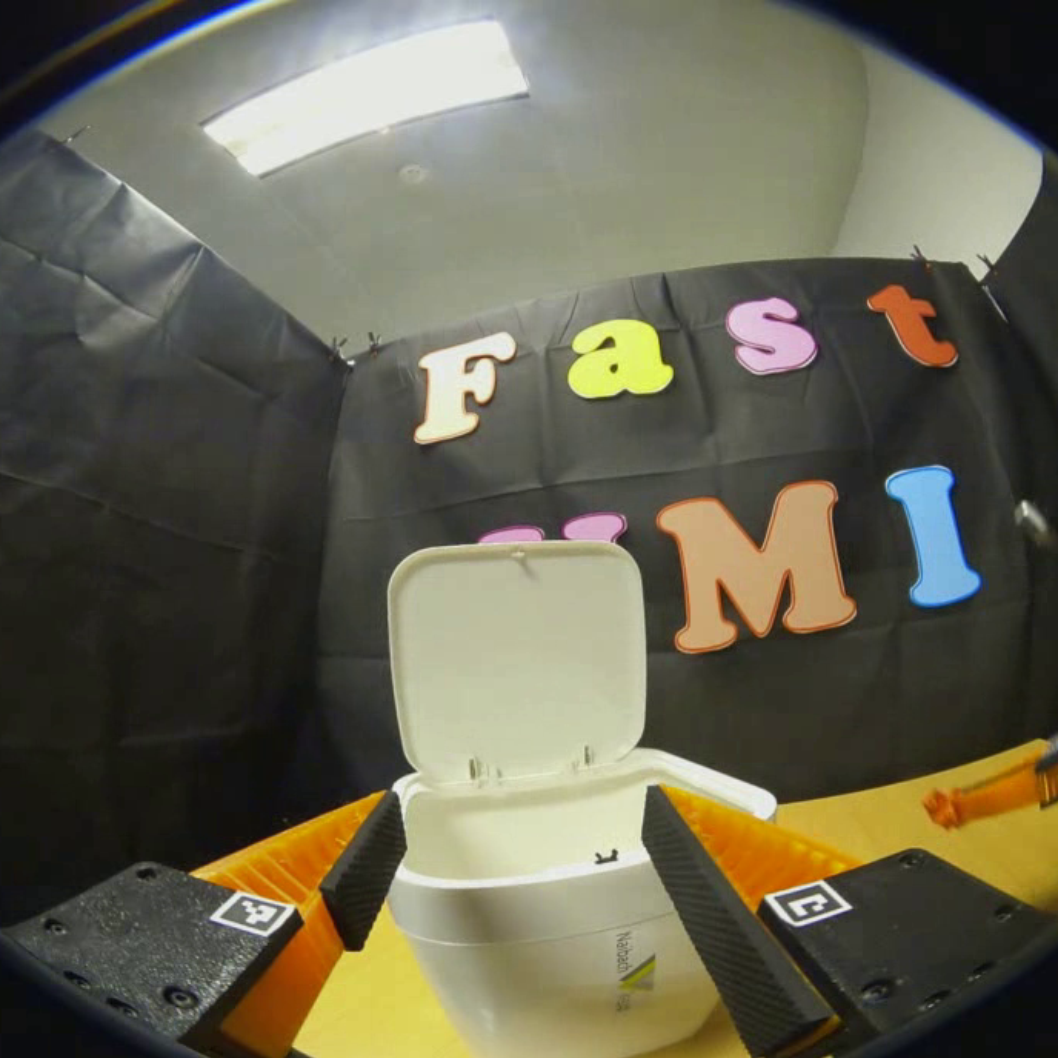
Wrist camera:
How far is the white bin lid from where the picture was taken (cm)? Round it. 34
width of the white bin lid (cm)? Round it. 19
